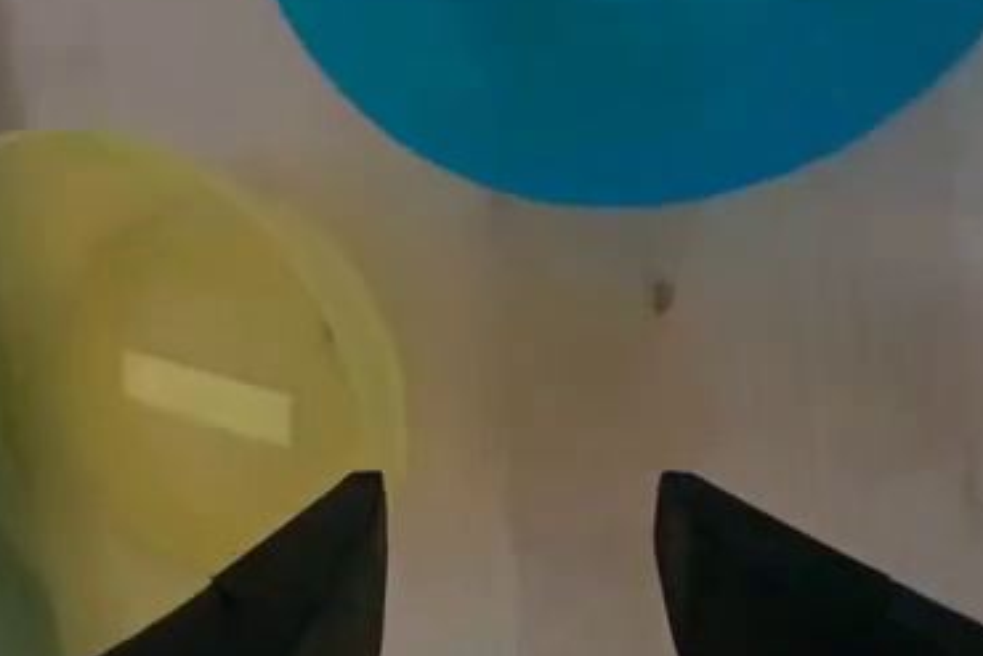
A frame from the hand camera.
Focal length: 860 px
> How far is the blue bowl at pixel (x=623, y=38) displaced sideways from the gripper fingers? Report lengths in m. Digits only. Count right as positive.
+0.020
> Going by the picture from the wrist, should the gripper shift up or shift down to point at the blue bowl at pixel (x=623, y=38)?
up
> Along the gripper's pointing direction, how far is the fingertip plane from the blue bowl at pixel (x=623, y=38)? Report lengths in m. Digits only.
0.068
